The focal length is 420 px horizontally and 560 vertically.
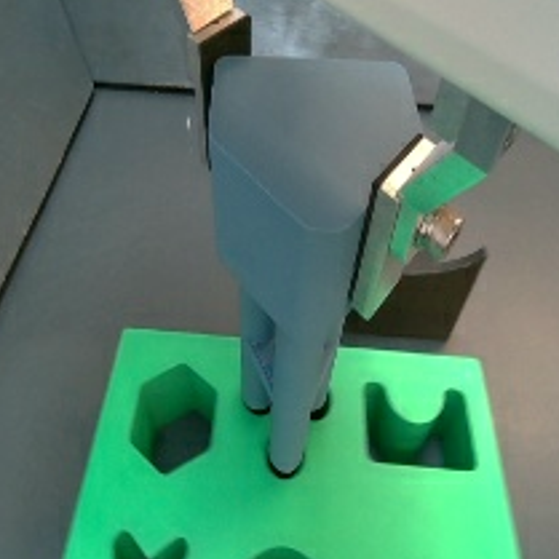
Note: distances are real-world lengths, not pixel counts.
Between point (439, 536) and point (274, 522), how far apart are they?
0.281 feet

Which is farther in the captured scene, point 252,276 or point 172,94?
point 172,94

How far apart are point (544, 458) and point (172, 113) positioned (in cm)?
42.3

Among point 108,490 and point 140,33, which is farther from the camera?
point 140,33

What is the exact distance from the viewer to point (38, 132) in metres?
0.418

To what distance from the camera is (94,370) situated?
0.310 metres

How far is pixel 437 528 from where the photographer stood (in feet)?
0.711

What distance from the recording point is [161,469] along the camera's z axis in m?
0.272

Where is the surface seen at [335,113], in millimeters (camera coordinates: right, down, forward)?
(18, -40, 136)

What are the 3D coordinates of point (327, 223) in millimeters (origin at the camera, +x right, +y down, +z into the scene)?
(13, -12, 116)

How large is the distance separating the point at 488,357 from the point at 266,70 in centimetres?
26.5

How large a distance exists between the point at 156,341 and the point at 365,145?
0.600 ft

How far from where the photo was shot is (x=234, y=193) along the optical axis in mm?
136

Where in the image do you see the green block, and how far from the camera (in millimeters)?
[375, 517], 218 millimeters

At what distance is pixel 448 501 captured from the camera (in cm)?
22.3

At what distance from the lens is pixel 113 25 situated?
0.557 metres

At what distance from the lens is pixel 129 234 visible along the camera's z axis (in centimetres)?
38.0

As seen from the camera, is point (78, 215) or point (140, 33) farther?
point (140, 33)
